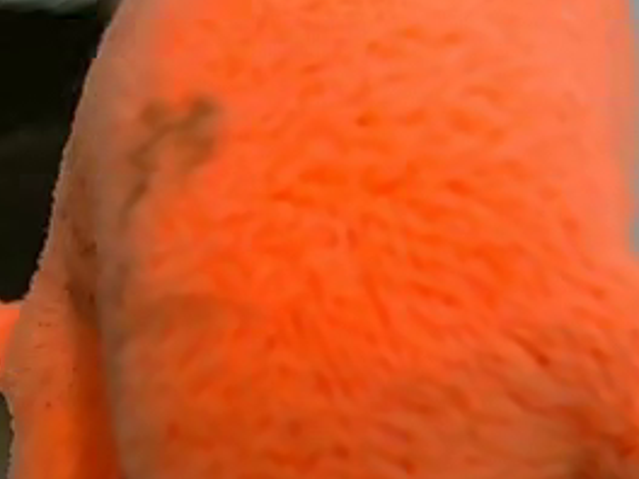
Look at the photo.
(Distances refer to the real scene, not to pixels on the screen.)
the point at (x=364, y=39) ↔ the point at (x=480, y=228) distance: 17 millimeters
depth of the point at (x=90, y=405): 101 millimeters
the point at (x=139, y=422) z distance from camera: 63 millimeters
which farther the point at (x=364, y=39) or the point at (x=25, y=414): the point at (x=25, y=414)
